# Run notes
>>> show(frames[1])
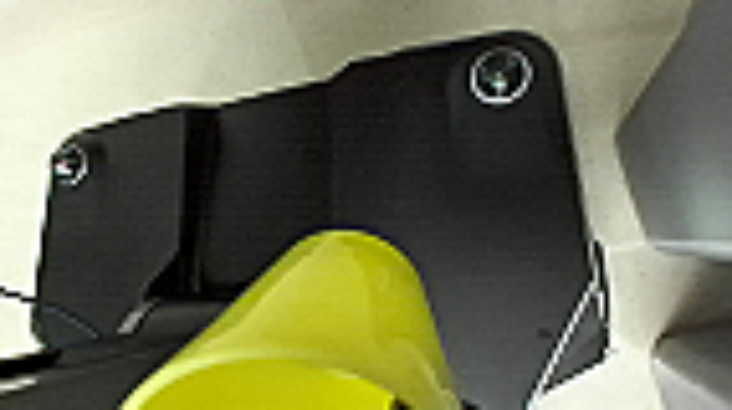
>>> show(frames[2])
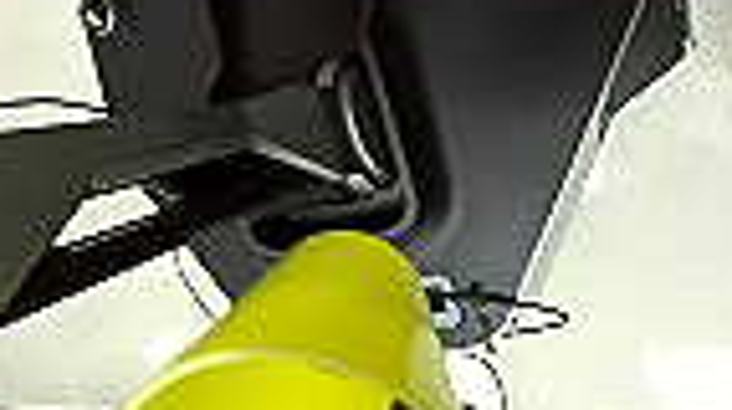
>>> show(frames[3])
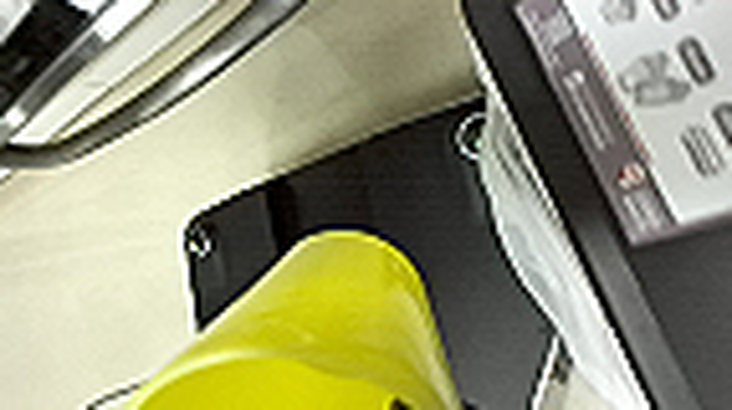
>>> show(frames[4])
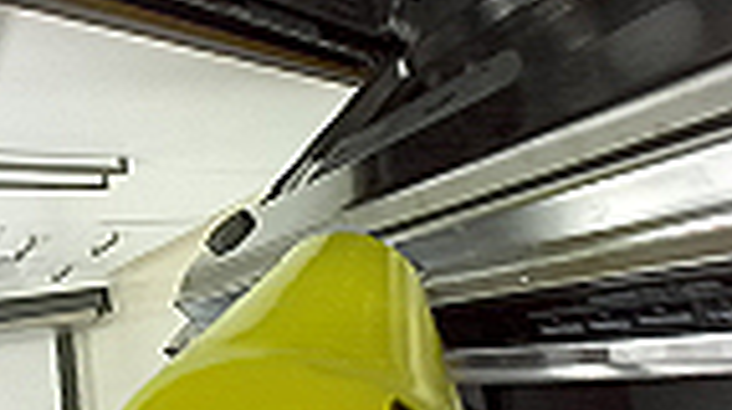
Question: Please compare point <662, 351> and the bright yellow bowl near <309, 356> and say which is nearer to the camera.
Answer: the bright yellow bowl near <309, 356>

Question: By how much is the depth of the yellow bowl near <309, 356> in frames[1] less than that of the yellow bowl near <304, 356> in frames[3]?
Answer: 2.1cm

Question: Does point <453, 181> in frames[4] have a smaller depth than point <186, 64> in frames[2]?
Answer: yes

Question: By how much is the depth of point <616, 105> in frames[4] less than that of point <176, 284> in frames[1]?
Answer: 35.7cm

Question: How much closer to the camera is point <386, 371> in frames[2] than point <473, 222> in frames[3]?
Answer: 45.8cm

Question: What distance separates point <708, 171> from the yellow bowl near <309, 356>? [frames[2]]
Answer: approx. 69.6cm

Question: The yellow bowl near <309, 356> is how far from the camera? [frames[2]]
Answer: approx. 10.1cm

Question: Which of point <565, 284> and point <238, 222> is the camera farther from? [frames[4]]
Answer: point <238, 222>

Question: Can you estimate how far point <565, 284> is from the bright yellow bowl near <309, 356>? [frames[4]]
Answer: approx. 12.3cm

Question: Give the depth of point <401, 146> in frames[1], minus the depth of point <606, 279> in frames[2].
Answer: -24.3cm

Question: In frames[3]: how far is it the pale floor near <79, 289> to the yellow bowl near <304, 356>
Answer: approx. 184.0cm

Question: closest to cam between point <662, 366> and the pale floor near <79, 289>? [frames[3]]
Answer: point <662, 366>

